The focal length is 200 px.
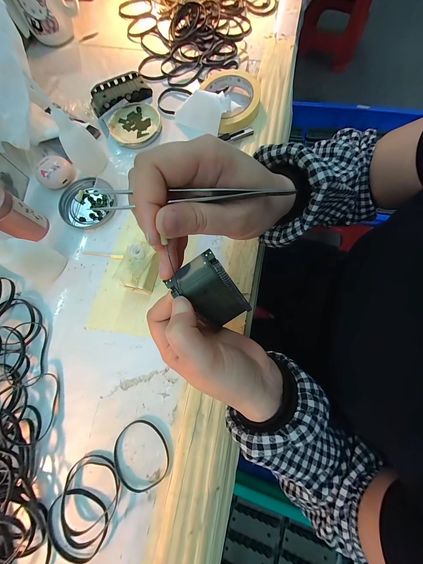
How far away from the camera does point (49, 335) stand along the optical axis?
0.257 metres

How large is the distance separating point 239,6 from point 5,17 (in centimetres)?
38.4

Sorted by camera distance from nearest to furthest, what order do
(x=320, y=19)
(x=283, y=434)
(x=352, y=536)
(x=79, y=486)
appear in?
(x=283, y=434)
(x=352, y=536)
(x=79, y=486)
(x=320, y=19)

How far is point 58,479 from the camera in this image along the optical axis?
22.1 centimetres

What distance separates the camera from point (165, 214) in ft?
0.365

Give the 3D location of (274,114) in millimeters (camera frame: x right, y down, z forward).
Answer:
(99, -263, 319)

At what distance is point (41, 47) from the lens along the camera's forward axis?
0.380m

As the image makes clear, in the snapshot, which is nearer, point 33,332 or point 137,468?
point 137,468

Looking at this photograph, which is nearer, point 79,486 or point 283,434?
point 283,434

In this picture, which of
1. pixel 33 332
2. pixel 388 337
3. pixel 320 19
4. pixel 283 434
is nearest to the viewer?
pixel 283 434

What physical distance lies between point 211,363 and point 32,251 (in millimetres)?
246

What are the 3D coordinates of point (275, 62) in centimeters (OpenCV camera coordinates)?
(10.6, -36.1, 33.6)

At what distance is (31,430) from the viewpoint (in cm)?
22.9

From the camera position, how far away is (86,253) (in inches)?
11.07

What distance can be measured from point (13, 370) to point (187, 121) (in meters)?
0.414

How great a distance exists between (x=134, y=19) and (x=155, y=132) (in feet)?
0.955

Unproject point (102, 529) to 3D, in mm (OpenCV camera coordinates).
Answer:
(-107, 243, 200)

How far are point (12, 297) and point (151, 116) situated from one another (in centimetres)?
33.7

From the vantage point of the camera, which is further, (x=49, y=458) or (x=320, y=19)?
(x=320, y=19)

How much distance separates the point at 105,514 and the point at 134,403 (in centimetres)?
10.3

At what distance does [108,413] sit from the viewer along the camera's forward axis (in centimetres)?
23.3

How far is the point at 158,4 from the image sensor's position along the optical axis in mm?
389

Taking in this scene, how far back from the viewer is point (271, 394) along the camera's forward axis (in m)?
0.165
